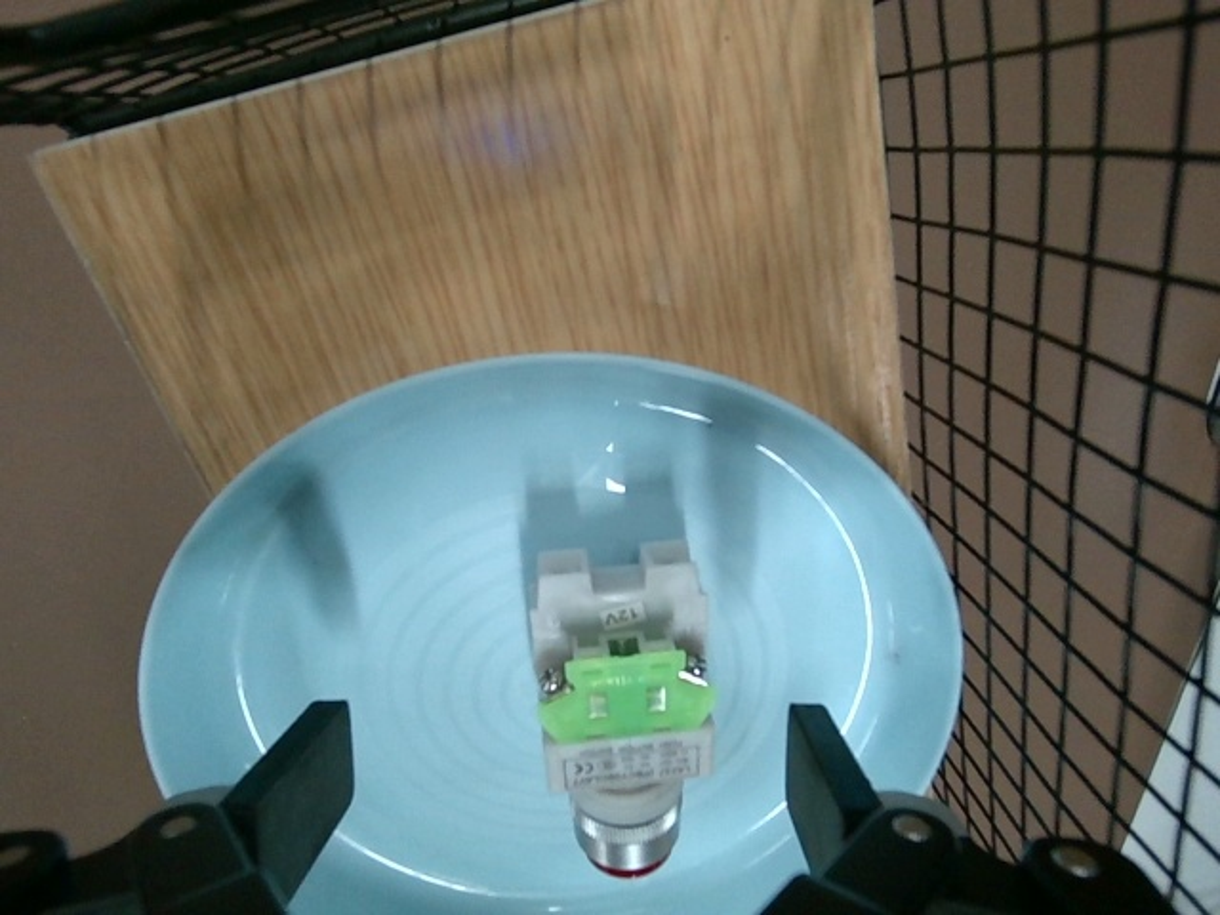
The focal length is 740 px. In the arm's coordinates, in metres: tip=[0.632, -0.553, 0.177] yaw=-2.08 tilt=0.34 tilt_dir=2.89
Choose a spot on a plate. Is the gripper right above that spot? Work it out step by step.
Plate: pixel (384, 631)
Going straight down, the gripper lands at: (569, 744)
Offset right in the image: about -0.042 m
Offset up in the image: about 0.016 m
Image right, in the arm's axes = (cos(yaw), sin(yaw)) = (cos(-2.08), sin(-2.08)) = (-0.487, -0.873)
Image up, in the arm's axes = (-sin(yaw), cos(yaw)) = (0.873, -0.487)
Move = offset right * image right + offset up * image up = -0.042 * (-0.487, -0.873) + 0.016 * (0.873, -0.487) = (0.034, 0.029) m
Goal = tip + move = (0.632, -0.553) + (0.034, 0.029) = (0.666, -0.524) m
Length of the move = sqrt(0.034^2 + 0.029^2) = 0.045 m
Lined up (within 0.02 m)? 0.045 >= 0.02, so no
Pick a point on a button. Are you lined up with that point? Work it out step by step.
Button: pixel (620, 715)
Going straight down, the gripper lands at: (569, 744)
Offset right in the image: about 0.011 m
Offset up in the image: about 0.014 m
Image right, in the arm's axes = (cos(yaw), sin(yaw)) = (cos(-2.08), sin(-2.08)) = (-0.487, -0.873)
Image up, in the arm's axes = (-sin(yaw), cos(yaw)) = (0.873, -0.487)
Move = offset right * image right + offset up * image up = 0.011 * (-0.487, -0.873) + 0.014 * (0.873, -0.487) = (0.007, -0.016) m
Goal = tip + move = (0.632, -0.553) + (0.007, -0.016) = (0.639, -0.569) m
Length of the move = sqrt(0.007^2 + (-0.016)^2) = 0.017 m
Lined up (within 0.02 m)? 0.017 < 0.02, so yes
